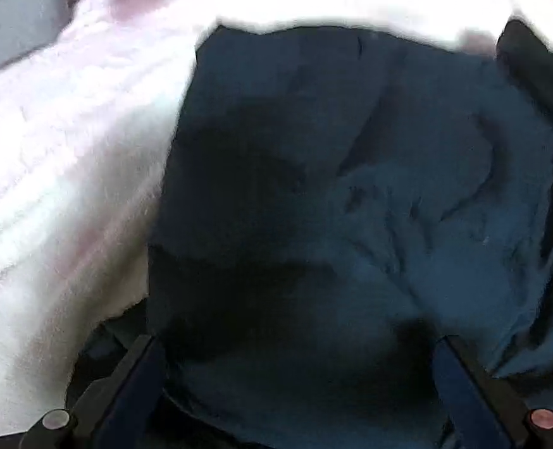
I need to know: is the crumpled navy cotton garment at (424, 207) over 6.2 centimeters from the camera? (yes/no) Answer: yes
distance from the surface at (552, 249) to the crumpled navy cotton garment at (424, 207) (centimeters)? Answer: 5.7
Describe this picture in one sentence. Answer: A wrinkled dark navy piece of fabric lies on a pale, whitish-pink surface, with the dark tips of a gripper visible at the bottom corners.
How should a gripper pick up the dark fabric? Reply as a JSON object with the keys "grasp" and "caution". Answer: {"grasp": "pinch a raised fold or a loose edge of the dark fabric between the fingers and lift slowly", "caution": "avoid catching the pale material underneath"}
Please tell me the depth of the surface at (193, 364) as seen from the camera. Answer in centimeters. Answer: 11.3
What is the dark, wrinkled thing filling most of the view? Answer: A piece of dark navy fabric
